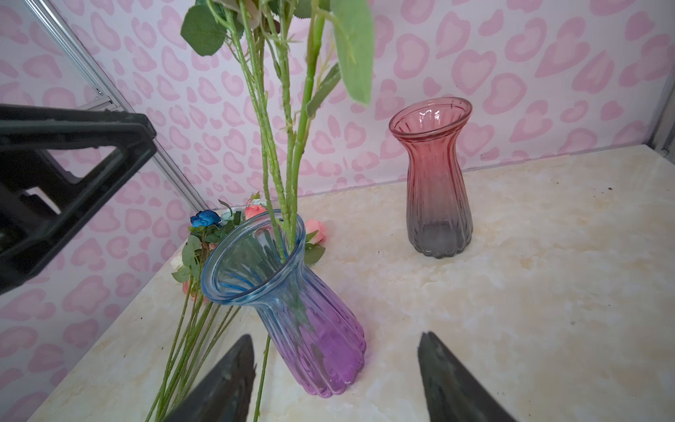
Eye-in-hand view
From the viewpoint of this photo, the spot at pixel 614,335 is 26 cm away.
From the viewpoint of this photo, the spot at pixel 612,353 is 25 cm away.
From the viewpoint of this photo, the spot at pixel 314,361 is 26 cm away.
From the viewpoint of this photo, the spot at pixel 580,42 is 39 cm away.
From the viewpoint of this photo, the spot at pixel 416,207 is 37 cm away.
